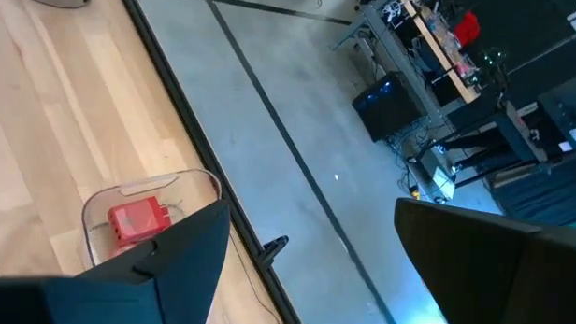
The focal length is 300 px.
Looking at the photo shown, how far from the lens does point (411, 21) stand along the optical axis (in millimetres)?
2566

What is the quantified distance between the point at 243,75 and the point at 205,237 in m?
2.091

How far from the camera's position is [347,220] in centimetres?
208.5

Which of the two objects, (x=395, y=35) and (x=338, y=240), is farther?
(x=395, y=35)

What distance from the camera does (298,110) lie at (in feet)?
7.501

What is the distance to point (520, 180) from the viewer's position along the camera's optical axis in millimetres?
4116

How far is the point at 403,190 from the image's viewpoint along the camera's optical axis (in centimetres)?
275.2

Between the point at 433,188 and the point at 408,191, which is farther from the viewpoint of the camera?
the point at 433,188

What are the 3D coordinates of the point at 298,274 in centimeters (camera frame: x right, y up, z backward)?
(5.8, -60.7, -164.6)

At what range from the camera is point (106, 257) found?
390 millimetres

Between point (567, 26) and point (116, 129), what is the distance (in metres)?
4.573

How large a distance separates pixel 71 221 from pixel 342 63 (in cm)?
306.2

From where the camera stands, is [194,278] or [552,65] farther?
[552,65]

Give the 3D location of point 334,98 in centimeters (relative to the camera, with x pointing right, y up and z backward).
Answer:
(41.2, 56.6, -270.0)

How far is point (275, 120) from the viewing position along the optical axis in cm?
207.0

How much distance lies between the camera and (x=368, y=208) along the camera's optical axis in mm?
2301

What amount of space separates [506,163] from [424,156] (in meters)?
0.743

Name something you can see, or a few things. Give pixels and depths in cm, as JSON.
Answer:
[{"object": "red block", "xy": [137, 221], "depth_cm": 37.9}]
